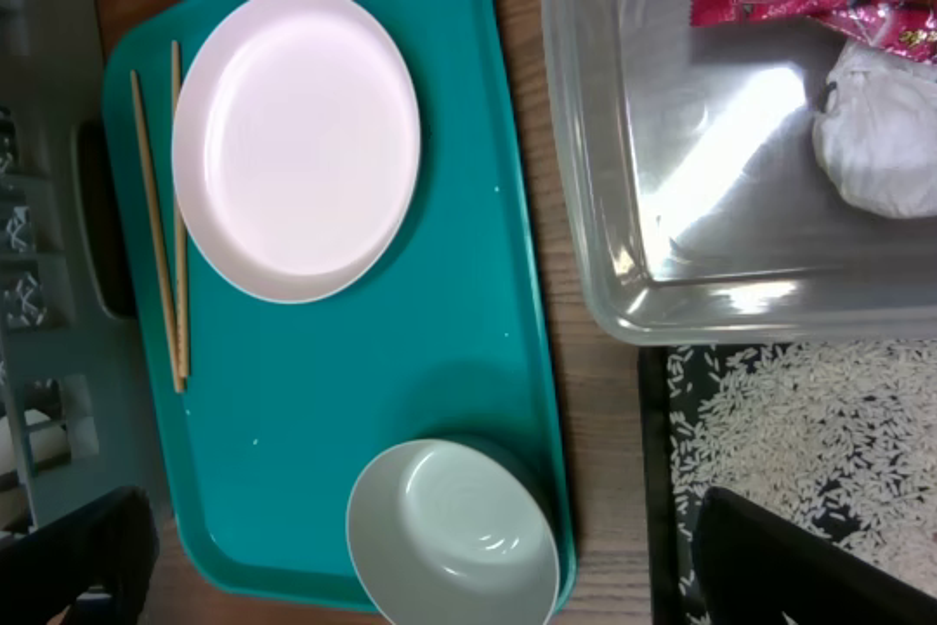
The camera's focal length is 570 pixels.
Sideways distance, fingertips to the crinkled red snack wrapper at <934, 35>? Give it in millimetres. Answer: 177 millimetres to the right
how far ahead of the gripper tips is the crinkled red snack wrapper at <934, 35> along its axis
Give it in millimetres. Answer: 146 millimetres
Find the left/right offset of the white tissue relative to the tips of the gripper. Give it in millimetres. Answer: 175 millimetres to the right
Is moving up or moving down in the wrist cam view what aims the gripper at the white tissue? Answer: up
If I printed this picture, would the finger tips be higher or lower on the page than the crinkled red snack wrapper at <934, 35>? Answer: lower
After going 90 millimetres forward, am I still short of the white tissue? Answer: yes
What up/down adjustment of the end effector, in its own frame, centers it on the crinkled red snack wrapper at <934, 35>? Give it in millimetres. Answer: 77 millimetres up
